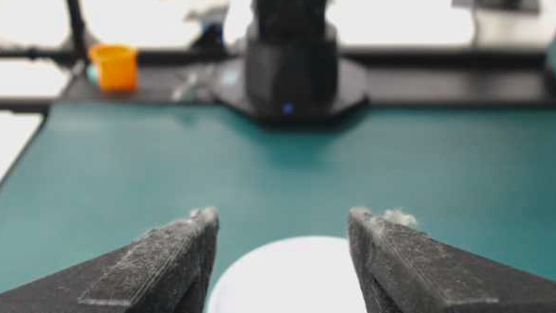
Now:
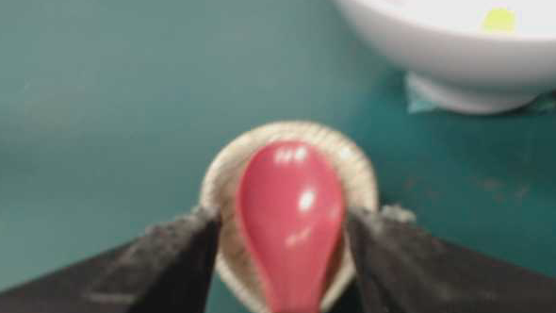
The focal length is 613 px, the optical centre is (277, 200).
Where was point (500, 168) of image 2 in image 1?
out of view
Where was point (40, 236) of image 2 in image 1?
out of view
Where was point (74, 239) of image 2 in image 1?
out of view
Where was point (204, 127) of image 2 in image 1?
out of view
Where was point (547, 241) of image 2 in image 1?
out of view
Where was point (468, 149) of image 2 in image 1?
out of view
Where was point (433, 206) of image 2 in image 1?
out of view
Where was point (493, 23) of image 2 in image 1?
out of view
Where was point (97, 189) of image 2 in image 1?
out of view
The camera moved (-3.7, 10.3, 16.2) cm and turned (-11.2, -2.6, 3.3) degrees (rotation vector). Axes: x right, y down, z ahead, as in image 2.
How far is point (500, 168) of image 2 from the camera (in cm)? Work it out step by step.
Match in image 1: out of view, so can't triangulate
Depth by eye ≈ 24.3 cm
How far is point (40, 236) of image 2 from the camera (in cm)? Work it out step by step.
Match in image 1: out of view, so can't triangulate
Depth by eye ≈ 23.9 cm
